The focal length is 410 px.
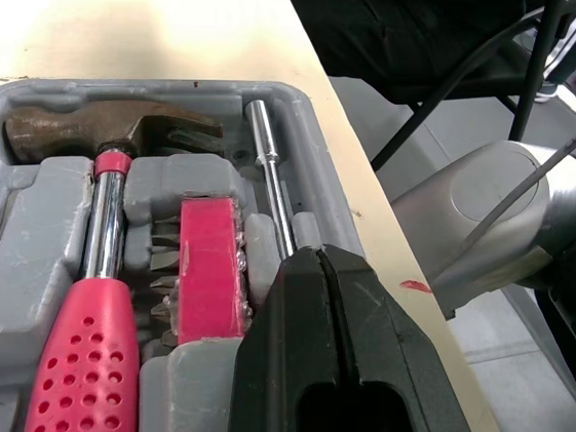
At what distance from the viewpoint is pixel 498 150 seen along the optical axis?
0.264 meters

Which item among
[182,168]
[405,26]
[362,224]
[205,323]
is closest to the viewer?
[205,323]

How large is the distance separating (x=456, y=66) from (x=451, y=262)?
0.643 metres

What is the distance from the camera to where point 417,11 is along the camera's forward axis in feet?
2.475

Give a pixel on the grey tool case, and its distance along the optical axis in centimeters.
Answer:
(27, 271), 9.5 centimeters

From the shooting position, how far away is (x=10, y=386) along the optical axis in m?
0.086

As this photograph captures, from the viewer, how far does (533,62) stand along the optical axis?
77.0cm

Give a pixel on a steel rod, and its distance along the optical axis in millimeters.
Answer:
(270, 178), 124 millimeters

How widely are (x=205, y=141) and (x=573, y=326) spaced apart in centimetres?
23.9

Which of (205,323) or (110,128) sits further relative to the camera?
(110,128)

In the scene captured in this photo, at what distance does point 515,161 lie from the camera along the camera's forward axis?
0.253 meters

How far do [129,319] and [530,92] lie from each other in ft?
3.039

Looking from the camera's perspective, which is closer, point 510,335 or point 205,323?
point 205,323

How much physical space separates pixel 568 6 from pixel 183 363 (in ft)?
2.933

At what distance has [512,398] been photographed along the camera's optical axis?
79.2 centimetres

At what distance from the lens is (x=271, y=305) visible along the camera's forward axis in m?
0.075

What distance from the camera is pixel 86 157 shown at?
5.23 inches

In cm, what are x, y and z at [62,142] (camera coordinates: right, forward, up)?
(-7.3, 12.9, 2.4)

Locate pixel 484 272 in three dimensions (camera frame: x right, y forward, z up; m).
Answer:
(0.125, 0.258, -0.036)
